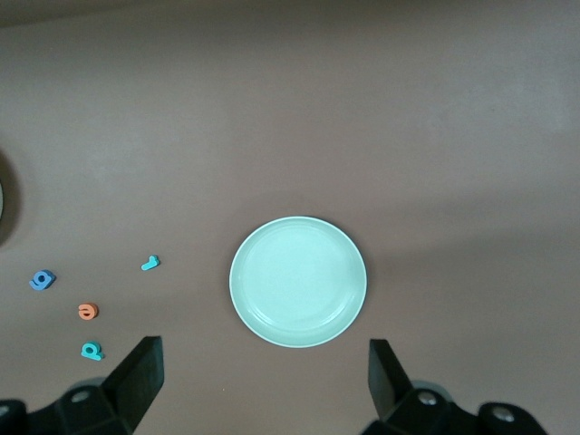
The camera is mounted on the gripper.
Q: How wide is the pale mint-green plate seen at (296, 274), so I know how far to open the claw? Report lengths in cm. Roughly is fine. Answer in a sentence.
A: The span of the pale mint-green plate seen at (296, 274) from edge to edge is 20 cm.
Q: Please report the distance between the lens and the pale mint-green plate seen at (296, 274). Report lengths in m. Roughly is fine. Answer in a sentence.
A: In this image, the depth of the pale mint-green plate seen at (296, 274) is roughly 0.53 m.
